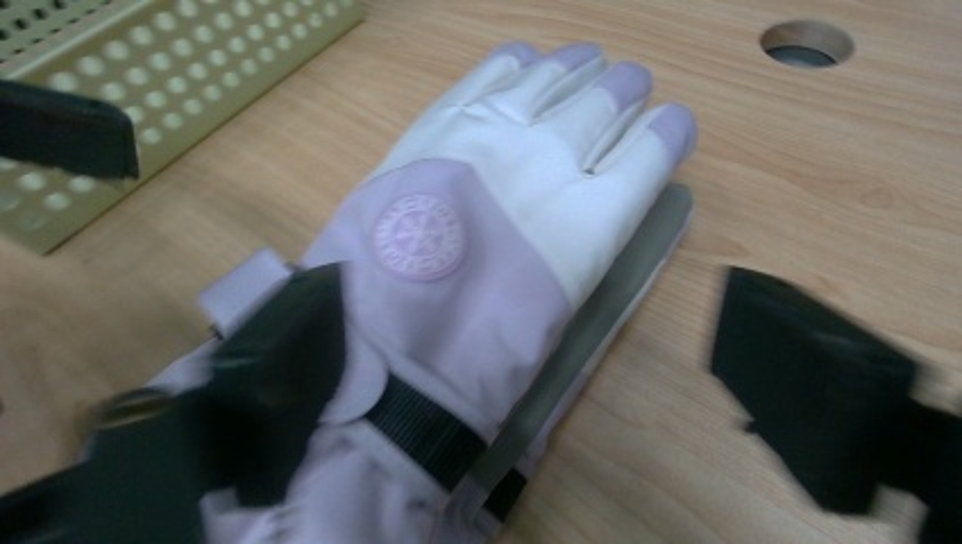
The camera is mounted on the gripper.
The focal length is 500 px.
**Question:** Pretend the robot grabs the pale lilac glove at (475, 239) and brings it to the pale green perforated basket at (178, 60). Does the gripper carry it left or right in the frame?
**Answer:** left

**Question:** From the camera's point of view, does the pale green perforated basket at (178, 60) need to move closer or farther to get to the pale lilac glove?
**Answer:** closer

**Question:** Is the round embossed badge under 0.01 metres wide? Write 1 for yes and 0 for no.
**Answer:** 0

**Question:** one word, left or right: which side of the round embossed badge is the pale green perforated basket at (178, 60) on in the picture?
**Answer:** left

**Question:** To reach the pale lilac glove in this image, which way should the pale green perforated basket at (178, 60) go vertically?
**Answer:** down

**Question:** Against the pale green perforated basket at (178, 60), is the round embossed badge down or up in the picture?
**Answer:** down

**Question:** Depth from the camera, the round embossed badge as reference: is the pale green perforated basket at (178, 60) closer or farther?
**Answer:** farther

